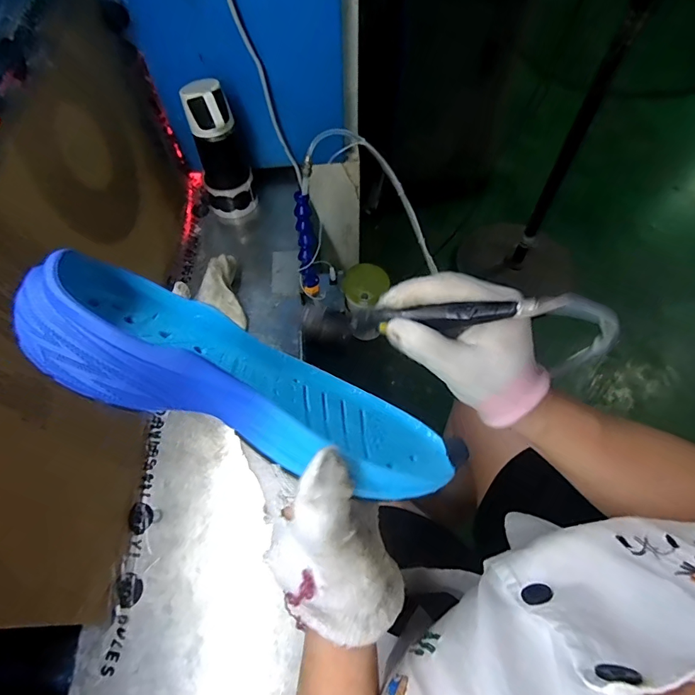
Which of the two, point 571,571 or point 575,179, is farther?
point 575,179

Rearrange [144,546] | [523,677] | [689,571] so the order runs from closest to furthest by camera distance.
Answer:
[523,677], [689,571], [144,546]

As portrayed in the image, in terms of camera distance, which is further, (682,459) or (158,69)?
(158,69)

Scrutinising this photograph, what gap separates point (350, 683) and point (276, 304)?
492 millimetres

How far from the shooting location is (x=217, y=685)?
16.79 inches

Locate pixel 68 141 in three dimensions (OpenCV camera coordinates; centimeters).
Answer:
(-29.1, -21.5, 45.5)

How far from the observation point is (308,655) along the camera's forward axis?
262 mm

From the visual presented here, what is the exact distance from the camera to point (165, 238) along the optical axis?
25.52 inches

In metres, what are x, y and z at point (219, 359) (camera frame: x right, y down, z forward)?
(-0.075, 0.007, 0.256)

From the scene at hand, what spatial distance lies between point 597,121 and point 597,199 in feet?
1.715

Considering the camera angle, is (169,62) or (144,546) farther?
(169,62)

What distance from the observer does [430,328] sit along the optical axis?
10.62 inches

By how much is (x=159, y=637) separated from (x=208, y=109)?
24.64 inches

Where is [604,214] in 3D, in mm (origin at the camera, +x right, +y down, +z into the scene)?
(951, -491, 1616)

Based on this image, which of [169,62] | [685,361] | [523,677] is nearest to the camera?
[523,677]

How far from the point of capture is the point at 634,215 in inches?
63.57

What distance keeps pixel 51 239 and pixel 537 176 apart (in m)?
1.622

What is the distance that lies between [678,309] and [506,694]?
1720 millimetres

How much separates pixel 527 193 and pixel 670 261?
1.842 feet

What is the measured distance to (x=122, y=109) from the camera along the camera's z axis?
1.870 feet

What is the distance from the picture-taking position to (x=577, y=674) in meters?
0.189

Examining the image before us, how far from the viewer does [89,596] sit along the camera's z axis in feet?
1.395

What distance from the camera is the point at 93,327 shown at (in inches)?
7.59
